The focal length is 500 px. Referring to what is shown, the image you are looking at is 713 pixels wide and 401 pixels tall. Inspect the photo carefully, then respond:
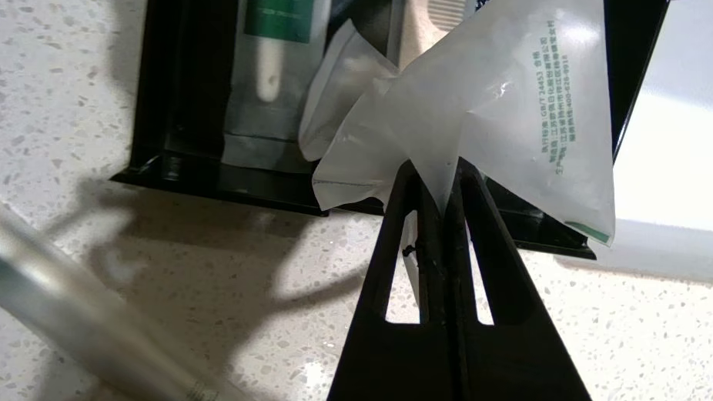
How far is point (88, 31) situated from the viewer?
9.09 inches

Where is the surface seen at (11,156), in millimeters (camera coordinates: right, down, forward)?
(-156, -20, 239)

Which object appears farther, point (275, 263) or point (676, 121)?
point (676, 121)

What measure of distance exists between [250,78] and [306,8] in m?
0.039

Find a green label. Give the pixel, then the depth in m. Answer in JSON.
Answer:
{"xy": [277, 27], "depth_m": 0.215}

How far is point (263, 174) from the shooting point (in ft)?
0.760

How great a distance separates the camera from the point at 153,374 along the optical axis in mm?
273

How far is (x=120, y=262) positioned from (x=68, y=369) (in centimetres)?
6.4

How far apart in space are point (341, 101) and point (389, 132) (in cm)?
9.2

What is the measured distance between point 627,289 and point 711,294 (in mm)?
64

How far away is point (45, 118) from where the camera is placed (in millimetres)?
237

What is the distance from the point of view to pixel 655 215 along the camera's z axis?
43.2 centimetres

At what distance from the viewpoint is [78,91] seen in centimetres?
23.6

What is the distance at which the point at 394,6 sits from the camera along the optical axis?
0.225 m

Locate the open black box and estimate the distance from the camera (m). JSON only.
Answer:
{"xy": [168, 64], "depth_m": 0.217}

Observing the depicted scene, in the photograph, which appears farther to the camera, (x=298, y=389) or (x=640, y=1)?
(x=298, y=389)

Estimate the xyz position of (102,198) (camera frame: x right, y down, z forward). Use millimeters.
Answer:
(-120, -1, 248)

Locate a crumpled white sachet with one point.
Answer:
(510, 87)

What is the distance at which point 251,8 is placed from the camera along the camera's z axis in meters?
0.213

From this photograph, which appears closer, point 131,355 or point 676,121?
point 131,355
